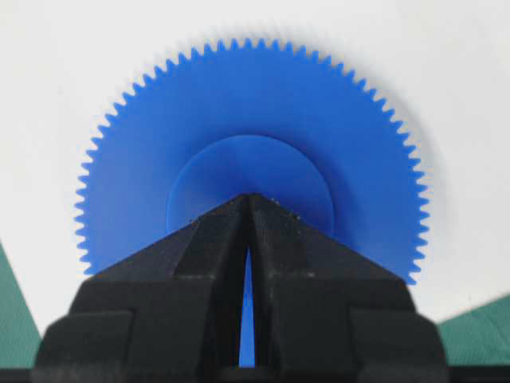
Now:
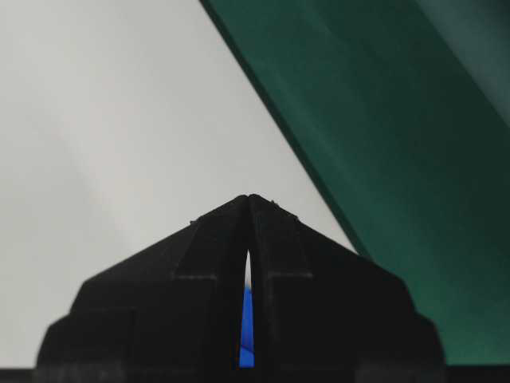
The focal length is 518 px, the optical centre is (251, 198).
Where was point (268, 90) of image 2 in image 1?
out of view
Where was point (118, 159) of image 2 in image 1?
out of view
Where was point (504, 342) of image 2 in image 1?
out of view
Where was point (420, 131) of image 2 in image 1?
out of view
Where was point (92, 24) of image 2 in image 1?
out of view
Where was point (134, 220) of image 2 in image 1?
out of view
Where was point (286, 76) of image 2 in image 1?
out of view
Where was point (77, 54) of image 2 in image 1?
out of view
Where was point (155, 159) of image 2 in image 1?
out of view
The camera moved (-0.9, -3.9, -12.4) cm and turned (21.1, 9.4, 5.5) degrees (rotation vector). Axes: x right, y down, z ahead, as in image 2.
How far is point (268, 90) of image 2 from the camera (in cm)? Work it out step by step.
Match in image 1: out of view, so can't triangulate
Depth by eye ≈ 36.4 cm
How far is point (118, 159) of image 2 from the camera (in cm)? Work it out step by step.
Match in image 1: out of view, so can't triangulate
Depth by eye ≈ 35.0 cm
